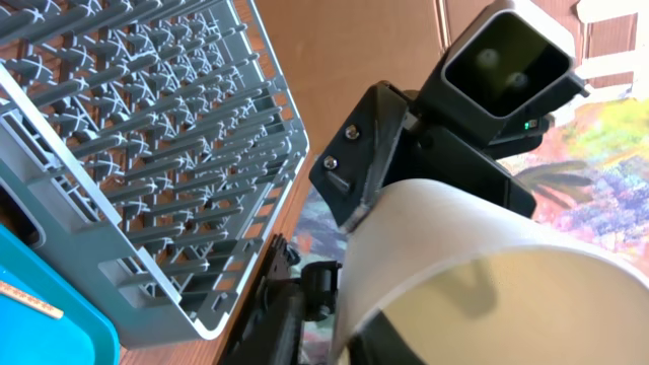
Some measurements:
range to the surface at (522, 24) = 14.2 centimeters
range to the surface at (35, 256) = 28.0 centimeters
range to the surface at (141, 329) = 33.3 centimeters
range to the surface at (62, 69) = 33.3 centimeters
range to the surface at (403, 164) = 18.1 centimeters
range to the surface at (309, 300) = 50.6 centimeters
